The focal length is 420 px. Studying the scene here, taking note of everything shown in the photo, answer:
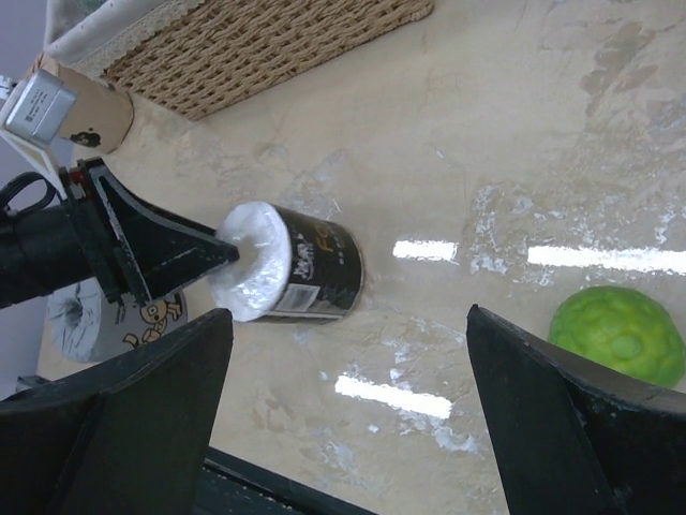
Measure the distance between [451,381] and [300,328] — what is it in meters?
0.164

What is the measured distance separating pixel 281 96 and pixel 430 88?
7.35 inches

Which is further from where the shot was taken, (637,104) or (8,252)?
(637,104)

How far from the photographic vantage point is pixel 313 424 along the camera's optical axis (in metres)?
0.414

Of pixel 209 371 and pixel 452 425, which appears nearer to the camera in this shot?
pixel 209 371

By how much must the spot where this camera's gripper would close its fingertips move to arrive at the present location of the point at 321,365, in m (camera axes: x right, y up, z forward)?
(-0.029, -0.082, 0.268)

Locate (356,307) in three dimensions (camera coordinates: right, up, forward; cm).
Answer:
(0.5, -4.1, 40.5)

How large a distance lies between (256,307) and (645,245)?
0.284 m

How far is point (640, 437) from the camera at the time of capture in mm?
60

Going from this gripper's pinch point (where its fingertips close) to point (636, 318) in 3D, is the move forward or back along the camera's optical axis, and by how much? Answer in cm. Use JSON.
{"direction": "forward", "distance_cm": 8.9}

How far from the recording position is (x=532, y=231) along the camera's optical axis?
1.089ft

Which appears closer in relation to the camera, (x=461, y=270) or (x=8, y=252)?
(x=8, y=252)

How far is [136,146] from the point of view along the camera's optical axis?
634 mm

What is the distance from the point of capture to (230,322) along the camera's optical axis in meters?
0.148

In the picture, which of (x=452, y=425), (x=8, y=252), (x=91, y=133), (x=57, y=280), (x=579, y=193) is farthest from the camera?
(x=91, y=133)

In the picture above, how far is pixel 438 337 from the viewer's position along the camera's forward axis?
1.182ft

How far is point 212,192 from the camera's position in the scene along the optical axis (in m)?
0.531

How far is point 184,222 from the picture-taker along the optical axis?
14.02 inches

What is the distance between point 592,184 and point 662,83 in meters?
0.083

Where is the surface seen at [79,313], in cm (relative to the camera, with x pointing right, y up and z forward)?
(-30.7, -5.6, 47.1)

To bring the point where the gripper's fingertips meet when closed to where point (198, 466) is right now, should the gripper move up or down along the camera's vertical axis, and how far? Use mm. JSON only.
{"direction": "down", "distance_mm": 38}

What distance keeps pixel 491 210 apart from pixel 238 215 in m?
0.211

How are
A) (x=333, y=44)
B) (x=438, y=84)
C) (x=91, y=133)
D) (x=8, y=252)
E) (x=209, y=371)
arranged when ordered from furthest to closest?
(x=91, y=133), (x=333, y=44), (x=438, y=84), (x=8, y=252), (x=209, y=371)

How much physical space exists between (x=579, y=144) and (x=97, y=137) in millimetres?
646

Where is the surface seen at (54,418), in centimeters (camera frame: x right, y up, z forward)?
(-4.2, -2.2, 5.9)

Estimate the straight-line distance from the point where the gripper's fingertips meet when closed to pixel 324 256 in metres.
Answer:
0.204

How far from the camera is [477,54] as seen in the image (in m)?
0.374
